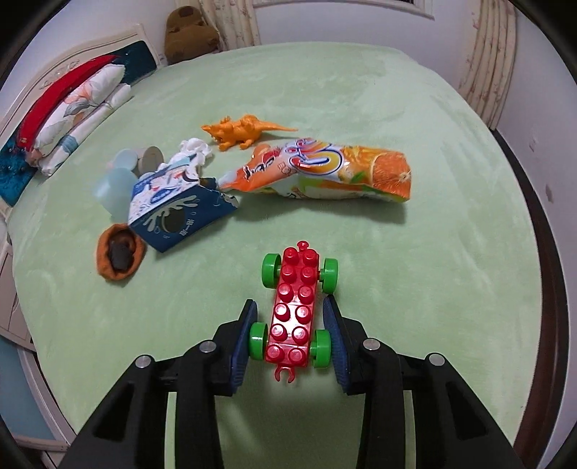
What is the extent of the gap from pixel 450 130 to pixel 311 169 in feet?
0.909

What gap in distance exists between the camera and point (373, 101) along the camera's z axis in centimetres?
29.0

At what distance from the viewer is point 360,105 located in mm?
281

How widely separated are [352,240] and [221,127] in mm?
217

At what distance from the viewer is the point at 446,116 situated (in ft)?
0.865

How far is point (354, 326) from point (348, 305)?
4.4 cm

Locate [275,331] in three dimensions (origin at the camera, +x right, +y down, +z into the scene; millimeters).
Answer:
(-7, 36, 94)

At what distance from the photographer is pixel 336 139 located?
0.231 metres

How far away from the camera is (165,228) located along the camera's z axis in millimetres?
158

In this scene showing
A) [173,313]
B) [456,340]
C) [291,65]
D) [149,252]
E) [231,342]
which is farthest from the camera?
[291,65]

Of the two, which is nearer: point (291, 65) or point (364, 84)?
point (364, 84)

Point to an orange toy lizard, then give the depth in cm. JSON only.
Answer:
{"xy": [242, 132], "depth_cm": 24.2}

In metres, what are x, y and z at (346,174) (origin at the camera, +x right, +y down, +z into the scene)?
(0.039, -0.053, 0.145)

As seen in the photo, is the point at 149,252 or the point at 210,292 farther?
the point at 149,252

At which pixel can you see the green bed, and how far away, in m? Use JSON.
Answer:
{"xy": [361, 90], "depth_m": 0.323}

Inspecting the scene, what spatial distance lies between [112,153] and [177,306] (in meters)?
0.450

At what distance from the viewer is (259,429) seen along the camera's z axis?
0.096m

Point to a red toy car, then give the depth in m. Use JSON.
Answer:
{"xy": [294, 310], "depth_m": 0.101}

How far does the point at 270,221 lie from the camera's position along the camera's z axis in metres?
0.174

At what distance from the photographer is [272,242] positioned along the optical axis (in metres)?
0.163

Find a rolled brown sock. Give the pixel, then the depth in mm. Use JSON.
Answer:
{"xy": [119, 256], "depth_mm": 153}
